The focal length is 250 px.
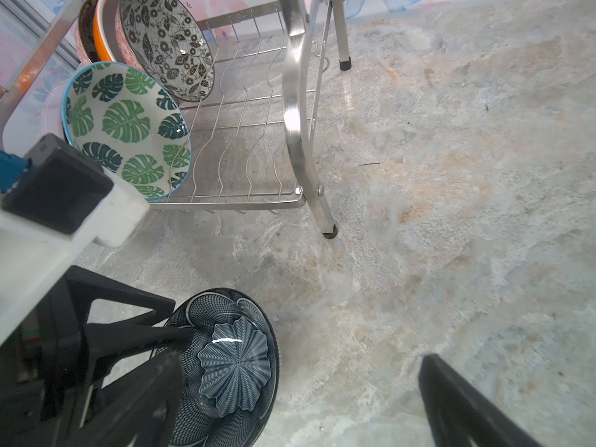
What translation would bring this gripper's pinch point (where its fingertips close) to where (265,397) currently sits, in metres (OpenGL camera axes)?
(-0.024, -0.072, -0.095)

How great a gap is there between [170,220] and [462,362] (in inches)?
13.70

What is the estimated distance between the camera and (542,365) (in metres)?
0.182

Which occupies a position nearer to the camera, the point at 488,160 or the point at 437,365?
the point at 437,365

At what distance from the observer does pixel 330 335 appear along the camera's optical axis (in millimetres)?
231

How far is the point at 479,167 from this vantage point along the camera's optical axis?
0.245m

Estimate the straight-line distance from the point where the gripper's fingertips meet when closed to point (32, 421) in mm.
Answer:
116

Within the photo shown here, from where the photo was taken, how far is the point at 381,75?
1.058 feet

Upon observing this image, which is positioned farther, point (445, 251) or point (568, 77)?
point (568, 77)

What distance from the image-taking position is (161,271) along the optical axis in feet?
1.018

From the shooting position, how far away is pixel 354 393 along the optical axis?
21.0 centimetres

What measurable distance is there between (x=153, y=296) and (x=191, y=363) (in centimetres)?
7.5

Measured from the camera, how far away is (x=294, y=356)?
9.24 inches

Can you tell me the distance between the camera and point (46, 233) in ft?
0.343

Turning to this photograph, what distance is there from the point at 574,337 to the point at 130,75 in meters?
0.436

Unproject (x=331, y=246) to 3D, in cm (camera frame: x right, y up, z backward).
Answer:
(3.5, -2.3, -26.1)

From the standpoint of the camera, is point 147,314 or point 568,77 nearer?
point 147,314

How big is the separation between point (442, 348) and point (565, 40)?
335mm

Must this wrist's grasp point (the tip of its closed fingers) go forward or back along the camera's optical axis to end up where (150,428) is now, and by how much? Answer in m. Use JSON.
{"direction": "back", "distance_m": 0.017}

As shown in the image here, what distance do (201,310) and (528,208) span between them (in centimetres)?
30.6

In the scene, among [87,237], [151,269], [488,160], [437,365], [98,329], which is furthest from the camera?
[151,269]

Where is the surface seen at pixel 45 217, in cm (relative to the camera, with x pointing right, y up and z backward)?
(-10.2, 0.2, -10.2)

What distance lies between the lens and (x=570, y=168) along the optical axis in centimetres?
22.1

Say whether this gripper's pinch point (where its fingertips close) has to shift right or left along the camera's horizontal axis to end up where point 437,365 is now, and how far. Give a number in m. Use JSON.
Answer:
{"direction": "right", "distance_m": 0.046}

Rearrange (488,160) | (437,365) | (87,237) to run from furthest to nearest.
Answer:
(488,160), (87,237), (437,365)

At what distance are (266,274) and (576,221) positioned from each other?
280 mm

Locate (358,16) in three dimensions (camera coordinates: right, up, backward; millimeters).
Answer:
(94, 301, -386)
